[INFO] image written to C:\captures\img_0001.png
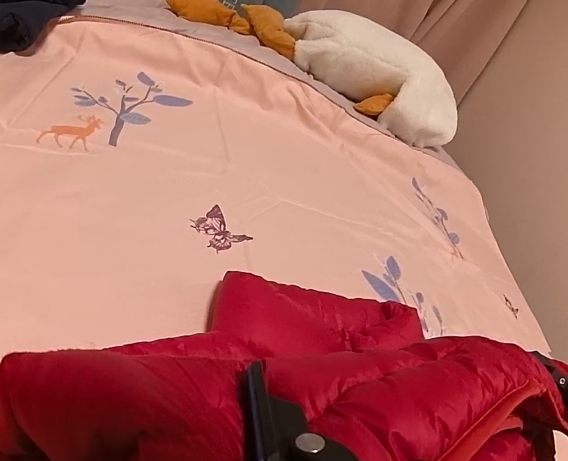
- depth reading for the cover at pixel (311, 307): 26.8 centimeters
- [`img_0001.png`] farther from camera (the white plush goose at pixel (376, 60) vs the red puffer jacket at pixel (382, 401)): The white plush goose
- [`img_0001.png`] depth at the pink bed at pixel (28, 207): 22.3 centimeters
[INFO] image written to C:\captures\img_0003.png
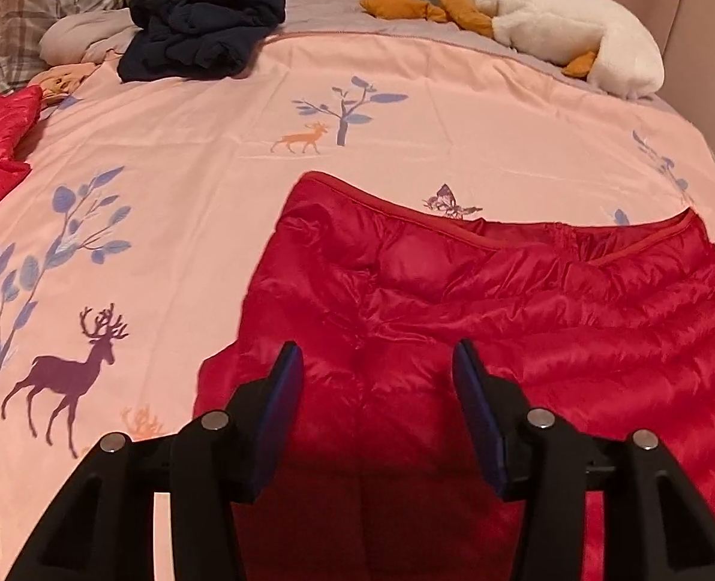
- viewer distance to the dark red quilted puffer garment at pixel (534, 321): 15.9 centimeters
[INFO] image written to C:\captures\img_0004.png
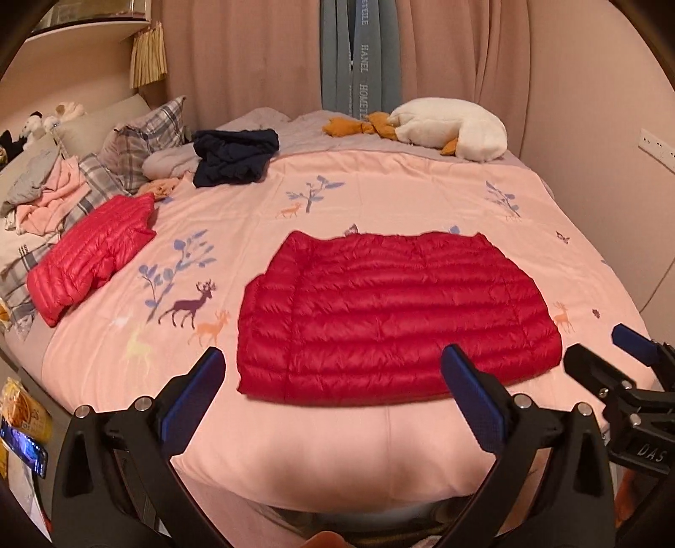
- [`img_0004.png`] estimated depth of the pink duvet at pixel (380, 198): 66.1 centimeters
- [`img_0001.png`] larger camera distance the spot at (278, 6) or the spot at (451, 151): The spot at (451, 151)
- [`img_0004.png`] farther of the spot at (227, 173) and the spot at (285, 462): The spot at (227, 173)
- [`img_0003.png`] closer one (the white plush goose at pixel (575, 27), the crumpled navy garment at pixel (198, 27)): The crumpled navy garment
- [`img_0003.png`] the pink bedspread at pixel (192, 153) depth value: 36.0 centimeters
